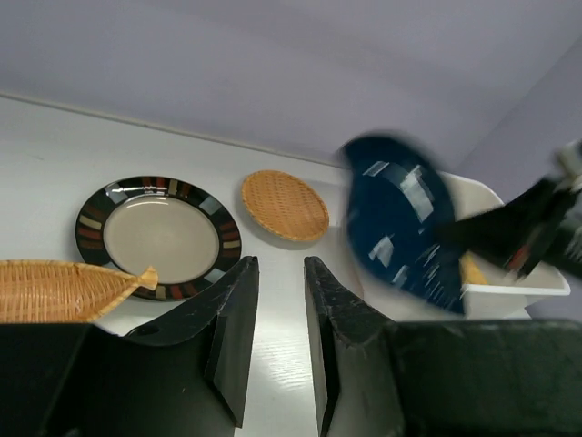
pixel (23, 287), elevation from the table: 2 centimetres
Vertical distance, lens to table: 42 centimetres
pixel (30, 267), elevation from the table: 3 centimetres
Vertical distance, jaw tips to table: 31 centimetres
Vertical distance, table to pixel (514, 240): 28 centimetres
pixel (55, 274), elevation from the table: 3 centimetres
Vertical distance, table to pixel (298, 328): 0 centimetres
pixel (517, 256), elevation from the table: 28 centimetres
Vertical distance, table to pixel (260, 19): 24 centimetres
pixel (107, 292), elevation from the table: 3 centimetres
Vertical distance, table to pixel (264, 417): 0 centimetres
